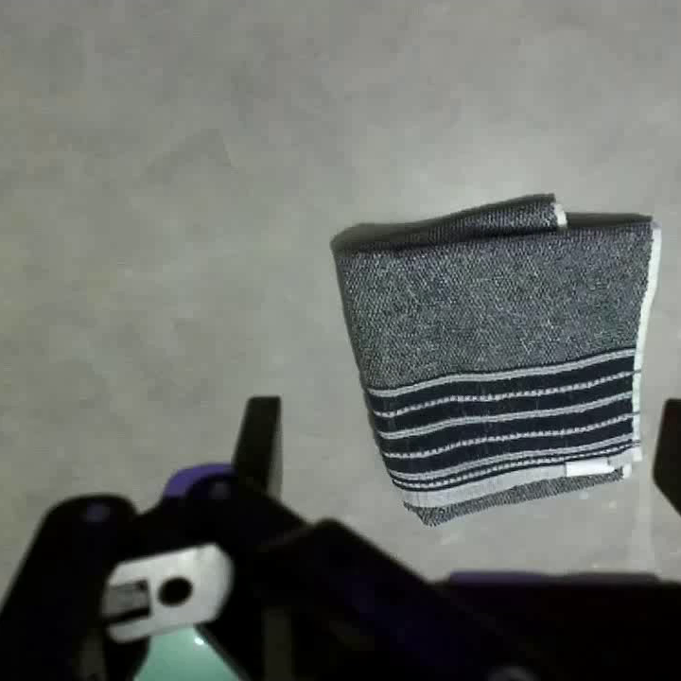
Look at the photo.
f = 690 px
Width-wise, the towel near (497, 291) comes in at 23.5 cm.
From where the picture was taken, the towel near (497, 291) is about 53.3 cm away.
